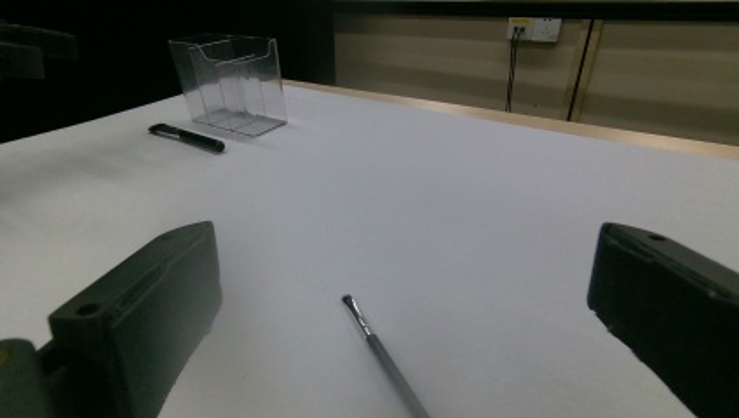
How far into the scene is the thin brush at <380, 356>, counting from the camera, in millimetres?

189 millimetres, roughly.

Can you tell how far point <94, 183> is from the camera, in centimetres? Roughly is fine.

Around 36 centimetres.

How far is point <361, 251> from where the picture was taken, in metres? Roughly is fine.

Somewhere near 0.26 metres.

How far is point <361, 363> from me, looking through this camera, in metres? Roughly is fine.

Maybe 0.19 metres.

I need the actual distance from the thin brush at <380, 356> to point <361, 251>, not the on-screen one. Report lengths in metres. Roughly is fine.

approx 0.09 metres

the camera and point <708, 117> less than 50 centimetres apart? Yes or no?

No

